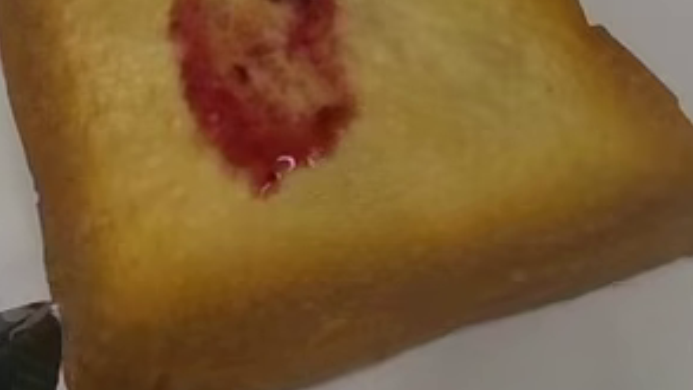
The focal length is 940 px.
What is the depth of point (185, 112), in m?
0.16
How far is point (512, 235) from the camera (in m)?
0.14
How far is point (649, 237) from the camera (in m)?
0.15
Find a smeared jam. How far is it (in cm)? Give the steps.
Pixel: (258, 62)
Opposite edges: (181, 65), (335, 38)
Apparent span = sqrt((335 - 181)^2 + (65 - 38)^2) = 156 px
True span: about 2.8 cm
Distance from the camera = focal length * true span / apparent span = 940 * 2.8 / 156 = 16.9 cm
